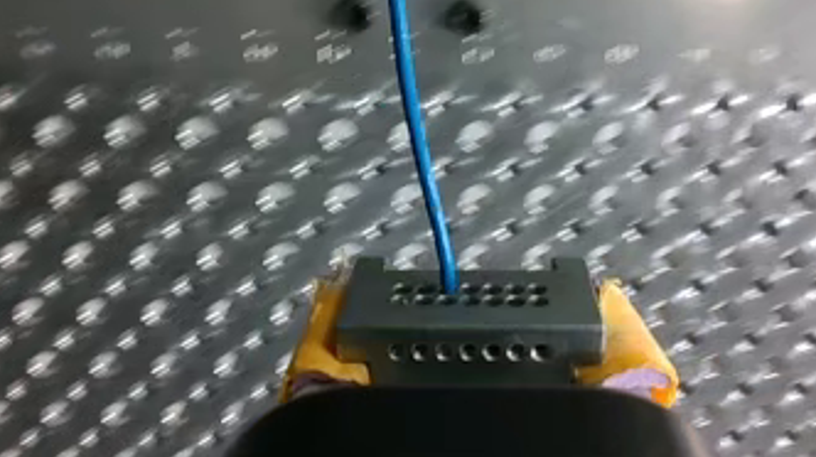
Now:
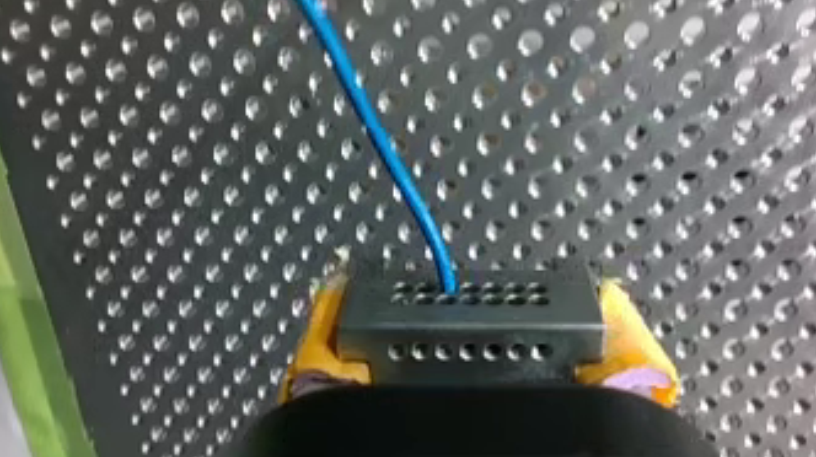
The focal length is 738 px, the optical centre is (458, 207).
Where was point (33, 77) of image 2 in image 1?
out of view
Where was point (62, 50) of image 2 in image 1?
out of view
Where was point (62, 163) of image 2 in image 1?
out of view
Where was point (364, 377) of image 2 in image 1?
moved
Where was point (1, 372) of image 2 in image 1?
out of view
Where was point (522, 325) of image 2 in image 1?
moved
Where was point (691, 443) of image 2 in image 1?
on the gripper
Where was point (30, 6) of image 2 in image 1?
out of view
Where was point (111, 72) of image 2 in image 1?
out of view
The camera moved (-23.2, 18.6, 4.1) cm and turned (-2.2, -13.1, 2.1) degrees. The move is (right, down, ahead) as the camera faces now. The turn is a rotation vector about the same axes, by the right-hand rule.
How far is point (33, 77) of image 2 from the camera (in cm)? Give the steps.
Match in image 1: out of view, so can't triangulate
Estimated depth ≈ 33.1 cm
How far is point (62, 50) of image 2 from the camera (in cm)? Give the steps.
Match in image 1: out of view, so can't triangulate
Estimated depth ≈ 32.1 cm
